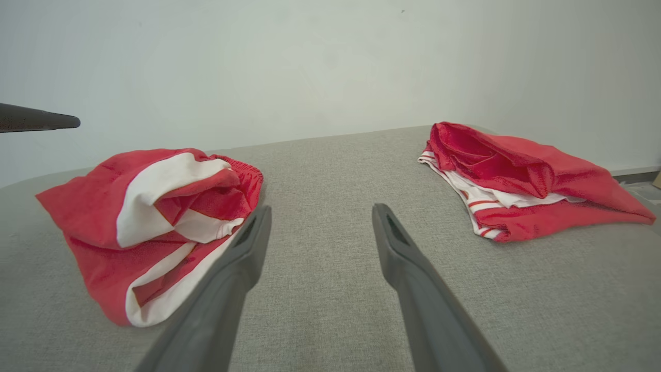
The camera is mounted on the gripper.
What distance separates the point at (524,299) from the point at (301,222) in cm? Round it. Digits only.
20
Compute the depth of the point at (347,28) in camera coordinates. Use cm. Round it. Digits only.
56
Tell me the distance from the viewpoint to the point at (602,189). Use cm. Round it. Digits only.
24
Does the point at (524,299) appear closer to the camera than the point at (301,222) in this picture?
Yes
